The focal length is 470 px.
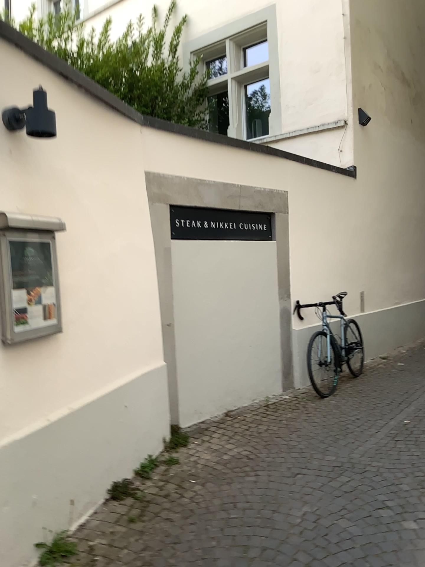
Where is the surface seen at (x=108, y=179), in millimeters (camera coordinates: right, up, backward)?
(-699, 682, -3154)

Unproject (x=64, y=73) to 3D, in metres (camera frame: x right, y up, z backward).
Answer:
(-0.84, 1.18, -2.67)

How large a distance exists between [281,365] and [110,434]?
245cm

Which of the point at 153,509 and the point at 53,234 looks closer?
the point at 53,234

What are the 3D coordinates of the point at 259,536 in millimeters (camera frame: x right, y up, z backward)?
(234, -1303, -2428)

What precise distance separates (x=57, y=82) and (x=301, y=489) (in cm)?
277

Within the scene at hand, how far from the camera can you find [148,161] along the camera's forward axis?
12.0 feet

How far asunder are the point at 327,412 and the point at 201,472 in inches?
65.0

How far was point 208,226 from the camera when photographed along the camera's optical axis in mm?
4367

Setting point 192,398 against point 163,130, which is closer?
point 163,130

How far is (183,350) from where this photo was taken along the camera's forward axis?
13.1 ft

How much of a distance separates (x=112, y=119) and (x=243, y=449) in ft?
8.34

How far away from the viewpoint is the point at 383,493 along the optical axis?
2814 millimetres

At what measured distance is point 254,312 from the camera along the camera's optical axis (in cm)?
469

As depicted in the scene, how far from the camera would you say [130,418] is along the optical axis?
315 cm

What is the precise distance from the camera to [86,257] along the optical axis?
9.20 feet

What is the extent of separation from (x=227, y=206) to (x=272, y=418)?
1.96m

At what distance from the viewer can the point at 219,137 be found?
4.32m

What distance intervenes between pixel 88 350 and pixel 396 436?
2502 mm

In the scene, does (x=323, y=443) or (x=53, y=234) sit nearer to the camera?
(x=53, y=234)

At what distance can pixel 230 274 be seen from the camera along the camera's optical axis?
4.45 meters

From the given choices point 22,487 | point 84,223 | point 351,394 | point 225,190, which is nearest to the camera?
point 22,487

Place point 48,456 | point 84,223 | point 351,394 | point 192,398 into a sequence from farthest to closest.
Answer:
1. point 351,394
2. point 192,398
3. point 84,223
4. point 48,456
